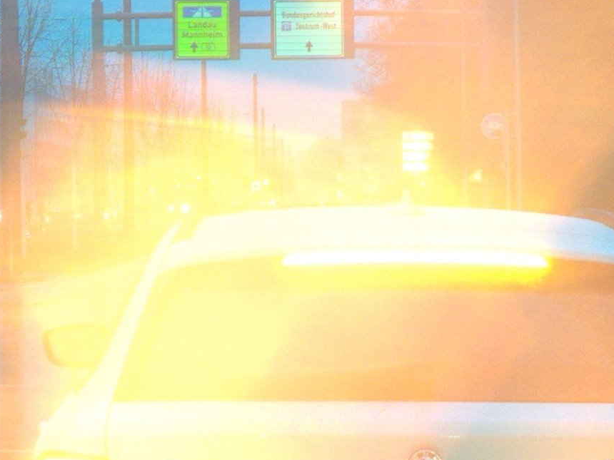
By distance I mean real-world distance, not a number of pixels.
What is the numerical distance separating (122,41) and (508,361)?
6497cm

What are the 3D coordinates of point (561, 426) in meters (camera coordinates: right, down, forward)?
(0.50, 0.39, 4.84)

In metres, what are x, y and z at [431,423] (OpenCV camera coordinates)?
(0.25, 0.39, 4.88)

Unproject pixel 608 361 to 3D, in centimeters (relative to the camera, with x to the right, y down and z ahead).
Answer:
(60, 26, 488)

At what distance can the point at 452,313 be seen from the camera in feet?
16.0

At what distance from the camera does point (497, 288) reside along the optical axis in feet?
16.1

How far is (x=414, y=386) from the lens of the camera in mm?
4889

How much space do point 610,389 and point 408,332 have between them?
0.42 meters

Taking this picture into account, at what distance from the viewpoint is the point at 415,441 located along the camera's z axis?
4863 mm

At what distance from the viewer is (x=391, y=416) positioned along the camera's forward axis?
488 centimetres

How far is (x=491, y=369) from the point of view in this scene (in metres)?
4.89

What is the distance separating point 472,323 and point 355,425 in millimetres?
308

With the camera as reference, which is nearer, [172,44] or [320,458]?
[320,458]

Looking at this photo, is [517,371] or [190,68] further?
[190,68]

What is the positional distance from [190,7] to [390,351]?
212ft

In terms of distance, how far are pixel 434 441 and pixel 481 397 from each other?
5.1 inches

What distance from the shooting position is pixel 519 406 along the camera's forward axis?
4.87 m

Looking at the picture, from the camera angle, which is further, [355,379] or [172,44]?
[172,44]

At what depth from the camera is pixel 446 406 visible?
4.87 meters

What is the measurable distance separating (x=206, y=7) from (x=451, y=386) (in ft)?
212

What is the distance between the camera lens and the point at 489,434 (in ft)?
16.0
